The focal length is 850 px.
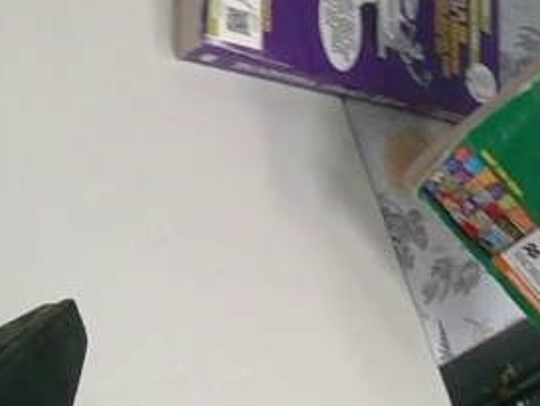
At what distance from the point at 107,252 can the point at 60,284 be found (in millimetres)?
24

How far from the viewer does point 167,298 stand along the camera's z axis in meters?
0.372

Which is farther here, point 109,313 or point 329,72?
point 329,72

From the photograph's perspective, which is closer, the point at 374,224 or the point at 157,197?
the point at 157,197

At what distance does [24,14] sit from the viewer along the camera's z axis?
13.99 inches

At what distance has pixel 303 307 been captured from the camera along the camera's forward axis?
1.351ft

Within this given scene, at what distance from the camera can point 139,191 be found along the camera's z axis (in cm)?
37.2

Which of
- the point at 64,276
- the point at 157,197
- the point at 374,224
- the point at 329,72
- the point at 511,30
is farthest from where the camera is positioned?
the point at 511,30

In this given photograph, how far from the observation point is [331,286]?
0.425m

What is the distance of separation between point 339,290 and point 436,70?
0.132 meters

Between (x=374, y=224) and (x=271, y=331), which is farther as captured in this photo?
(x=374, y=224)

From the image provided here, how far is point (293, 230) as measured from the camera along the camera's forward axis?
417 mm

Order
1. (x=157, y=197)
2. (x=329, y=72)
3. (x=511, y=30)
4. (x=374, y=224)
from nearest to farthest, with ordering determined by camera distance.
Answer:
(x=157, y=197) → (x=329, y=72) → (x=374, y=224) → (x=511, y=30)

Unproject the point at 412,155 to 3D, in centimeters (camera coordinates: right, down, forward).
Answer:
(8.1, -2.6, 47.4)

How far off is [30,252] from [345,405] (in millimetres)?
171

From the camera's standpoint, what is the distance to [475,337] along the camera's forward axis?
47.6 cm

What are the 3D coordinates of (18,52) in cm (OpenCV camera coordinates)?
(-10.0, -6.0, 35.1)

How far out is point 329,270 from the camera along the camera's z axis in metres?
0.426

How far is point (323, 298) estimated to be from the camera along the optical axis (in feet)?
1.379

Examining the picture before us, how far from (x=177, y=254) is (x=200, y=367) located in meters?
0.051

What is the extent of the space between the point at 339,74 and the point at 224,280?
0.384 feet

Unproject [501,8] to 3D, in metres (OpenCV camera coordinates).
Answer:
(0.147, -0.122, 0.528)

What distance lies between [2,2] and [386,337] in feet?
0.793
